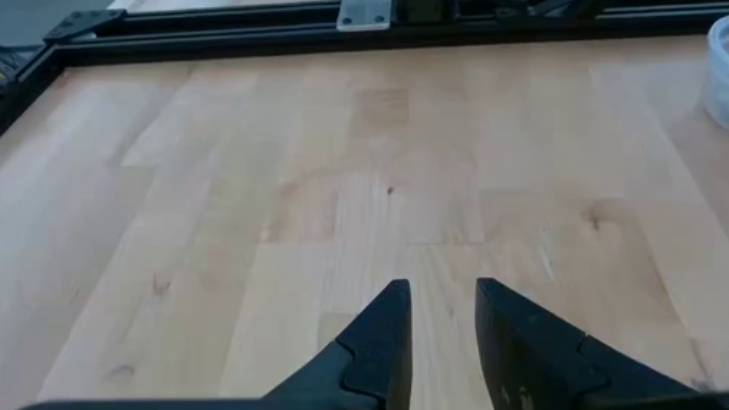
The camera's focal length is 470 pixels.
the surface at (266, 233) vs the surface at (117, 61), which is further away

The surface at (117, 61).

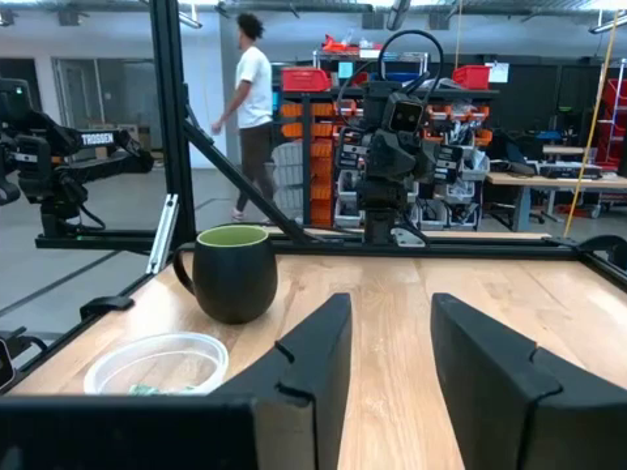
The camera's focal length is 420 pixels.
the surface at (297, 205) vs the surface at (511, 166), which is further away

The surface at (297, 205).

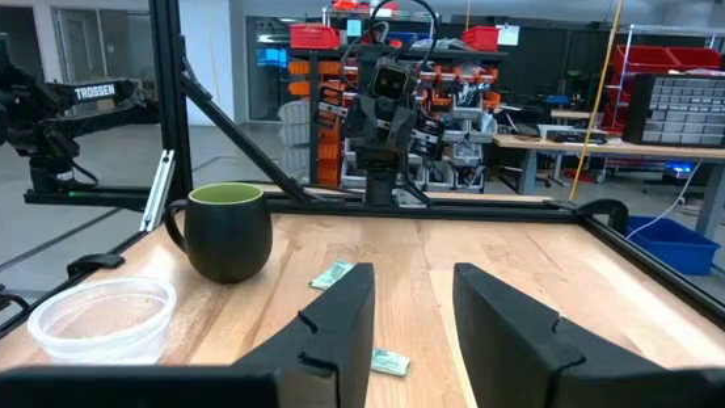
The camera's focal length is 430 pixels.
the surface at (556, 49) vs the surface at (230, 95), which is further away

The surface at (230, 95).

